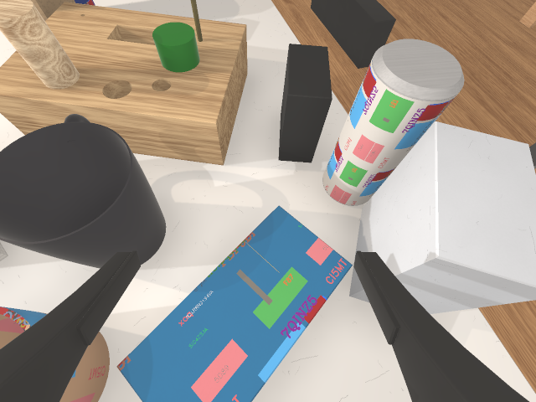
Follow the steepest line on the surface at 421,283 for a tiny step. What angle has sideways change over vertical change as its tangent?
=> About 0°
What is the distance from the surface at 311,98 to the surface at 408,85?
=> About 7.9 cm
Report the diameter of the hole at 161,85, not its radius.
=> About 1.7 cm
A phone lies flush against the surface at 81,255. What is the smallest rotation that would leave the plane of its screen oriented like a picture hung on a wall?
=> About 4°
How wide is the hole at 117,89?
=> About 2.5 cm
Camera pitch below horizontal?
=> About 62°
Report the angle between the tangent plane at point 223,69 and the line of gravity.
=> About 90°
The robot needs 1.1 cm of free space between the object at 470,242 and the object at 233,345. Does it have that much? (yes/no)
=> Yes
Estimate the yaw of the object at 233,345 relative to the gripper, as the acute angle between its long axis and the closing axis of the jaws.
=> About 48°
